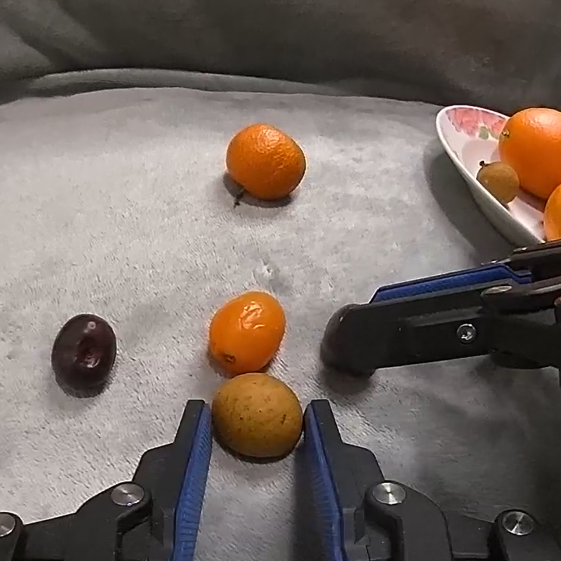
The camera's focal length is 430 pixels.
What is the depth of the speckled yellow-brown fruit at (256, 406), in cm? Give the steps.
Actual span: about 2.5 cm
Endpoints: (256, 373), (256, 458)
Apparent span = 458 - 373 = 85 px
Depth = focal length * actual span / apparent span = 430 * 2.5 / 85 = 12.6 cm
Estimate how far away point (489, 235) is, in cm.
21.5
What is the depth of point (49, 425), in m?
0.116
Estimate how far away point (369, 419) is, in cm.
13.5
